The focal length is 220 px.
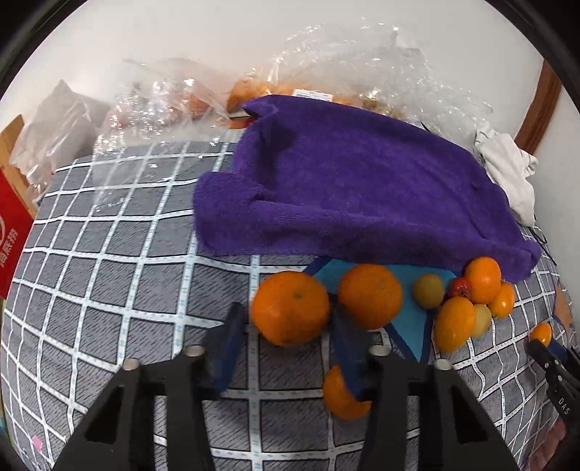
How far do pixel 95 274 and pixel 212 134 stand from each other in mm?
183

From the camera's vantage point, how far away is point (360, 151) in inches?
9.06

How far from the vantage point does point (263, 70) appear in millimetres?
256

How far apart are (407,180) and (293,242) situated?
0.562 ft

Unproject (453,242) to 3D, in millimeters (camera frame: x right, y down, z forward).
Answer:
(126, -7, 133)

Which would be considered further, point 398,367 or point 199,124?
point 199,124

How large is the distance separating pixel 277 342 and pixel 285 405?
0.038 meters

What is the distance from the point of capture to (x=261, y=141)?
0.173 m

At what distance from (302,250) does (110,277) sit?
14.1cm

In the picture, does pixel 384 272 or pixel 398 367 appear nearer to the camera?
pixel 398 367

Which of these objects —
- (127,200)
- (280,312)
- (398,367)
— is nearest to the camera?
(398,367)

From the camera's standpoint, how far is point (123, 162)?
0.180 metres

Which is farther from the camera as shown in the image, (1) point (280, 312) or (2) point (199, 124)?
(2) point (199, 124)

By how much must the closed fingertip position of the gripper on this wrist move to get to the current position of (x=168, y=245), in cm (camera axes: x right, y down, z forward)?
(-8.4, -3.8, 1.4)

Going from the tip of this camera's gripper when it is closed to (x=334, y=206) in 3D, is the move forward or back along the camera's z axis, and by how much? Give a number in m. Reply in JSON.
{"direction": "forward", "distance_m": 0.046}

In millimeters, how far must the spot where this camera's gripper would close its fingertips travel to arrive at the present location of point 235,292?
32

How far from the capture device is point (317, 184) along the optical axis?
0.188m

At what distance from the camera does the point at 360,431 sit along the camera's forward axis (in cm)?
9.2

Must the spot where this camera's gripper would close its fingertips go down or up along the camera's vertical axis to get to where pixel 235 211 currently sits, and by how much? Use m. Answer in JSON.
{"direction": "up", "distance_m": 0.056}

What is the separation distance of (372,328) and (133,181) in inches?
9.34

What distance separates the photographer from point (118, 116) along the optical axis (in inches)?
6.76

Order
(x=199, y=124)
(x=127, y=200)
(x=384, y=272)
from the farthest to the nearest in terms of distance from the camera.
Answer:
(x=199, y=124) → (x=127, y=200) → (x=384, y=272)

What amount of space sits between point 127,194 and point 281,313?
181 millimetres

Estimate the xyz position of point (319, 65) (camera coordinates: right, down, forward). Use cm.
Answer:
(5.2, -29.0, 25.6)

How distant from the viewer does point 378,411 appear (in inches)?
1.87

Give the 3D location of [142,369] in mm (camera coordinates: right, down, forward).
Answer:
(-55, 45, 63)

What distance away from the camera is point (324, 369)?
0.370 ft
